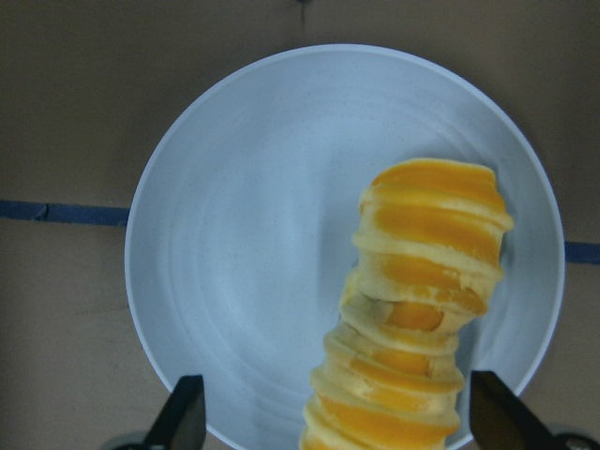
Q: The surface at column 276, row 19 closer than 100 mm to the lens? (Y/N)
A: N
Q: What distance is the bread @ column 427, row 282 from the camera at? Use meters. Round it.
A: From where the picture was taken, the bread @ column 427, row 282 is about 0.17 m away.
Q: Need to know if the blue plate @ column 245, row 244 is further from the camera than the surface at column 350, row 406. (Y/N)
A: Y
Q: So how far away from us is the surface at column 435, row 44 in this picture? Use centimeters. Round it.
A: In camera coordinates, the surface at column 435, row 44 has a depth of 21 cm.
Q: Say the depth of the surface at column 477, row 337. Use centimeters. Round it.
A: The z-distance from the camera to the surface at column 477, row 337 is 21 cm.
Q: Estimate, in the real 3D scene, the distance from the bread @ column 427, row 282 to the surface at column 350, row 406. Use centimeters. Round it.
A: distance from the bread @ column 427, row 282 to the surface at column 350, row 406 is roughly 6 cm
